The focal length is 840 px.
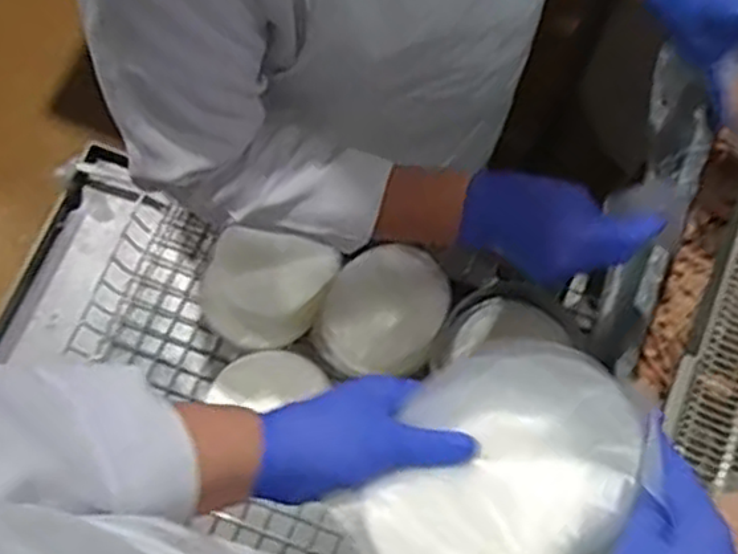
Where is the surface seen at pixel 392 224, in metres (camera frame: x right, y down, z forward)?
(0.019, -0.041, 0.660)

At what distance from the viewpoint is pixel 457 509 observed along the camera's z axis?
489mm

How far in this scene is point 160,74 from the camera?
0.586m

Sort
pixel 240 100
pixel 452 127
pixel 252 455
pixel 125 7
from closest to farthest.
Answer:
1. pixel 252 455
2. pixel 125 7
3. pixel 240 100
4. pixel 452 127

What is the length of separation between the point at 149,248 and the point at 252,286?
13.6 centimetres

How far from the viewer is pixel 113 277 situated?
37.03 inches

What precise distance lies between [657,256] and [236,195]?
0.404 m

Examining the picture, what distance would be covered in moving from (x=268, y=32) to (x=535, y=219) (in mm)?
235

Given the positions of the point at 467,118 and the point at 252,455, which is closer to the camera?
the point at 252,455

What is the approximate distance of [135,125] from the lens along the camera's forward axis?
62.0 cm

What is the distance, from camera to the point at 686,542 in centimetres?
43.1

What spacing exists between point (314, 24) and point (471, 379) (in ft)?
0.859

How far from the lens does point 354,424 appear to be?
0.503m

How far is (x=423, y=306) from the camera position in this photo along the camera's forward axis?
895 mm

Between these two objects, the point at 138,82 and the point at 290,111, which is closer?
the point at 138,82

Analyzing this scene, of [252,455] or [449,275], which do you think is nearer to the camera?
[252,455]

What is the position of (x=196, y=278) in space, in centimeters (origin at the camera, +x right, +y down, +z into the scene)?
(-19.3, 0.3, 95.5)

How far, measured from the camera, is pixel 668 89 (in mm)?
999

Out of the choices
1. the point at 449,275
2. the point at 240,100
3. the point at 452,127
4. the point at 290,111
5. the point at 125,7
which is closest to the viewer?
the point at 125,7

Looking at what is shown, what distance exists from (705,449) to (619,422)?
0.160 meters

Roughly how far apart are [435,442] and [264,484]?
105mm

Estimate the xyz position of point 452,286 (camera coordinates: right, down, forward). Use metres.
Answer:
(0.090, 0.011, 0.899)

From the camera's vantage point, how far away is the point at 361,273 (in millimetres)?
903
